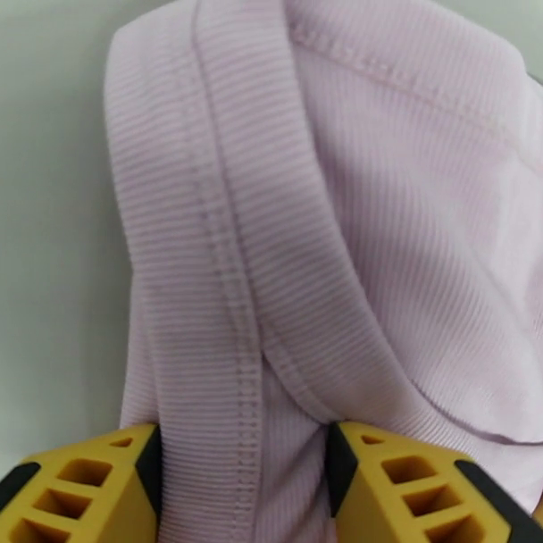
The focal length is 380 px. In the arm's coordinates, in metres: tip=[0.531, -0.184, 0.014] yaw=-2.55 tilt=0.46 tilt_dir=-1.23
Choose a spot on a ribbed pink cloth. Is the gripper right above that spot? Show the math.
Ribbed pink cloth: pixel (341, 172)
Going straight down, the gripper lands at: (245, 446)
Error right in the image ≈ 0.021 m
Error up in the image ≈ 0.069 m
Image right, in the arm's axes = (cos(yaw), sin(yaw)) = (cos(-2.55), sin(-2.55)) = (-0.830, -0.558)
Image up, in the arm's axes = (-sin(yaw), cos(yaw)) = (0.558, -0.830)
Move = error right × image right + error up × image up = 0.021 × (-0.830, -0.558) + 0.069 × (0.558, -0.830) = (0.021, -0.069) m
New position = tip + move = (0.531, -0.184) + (0.021, -0.069) = (0.552, -0.253) m
Distance to move = √(0.021² + (-0.069)²) = 0.072 m
Lined up (within 0.02 m)? 0.072 ≥ 0.02, so no
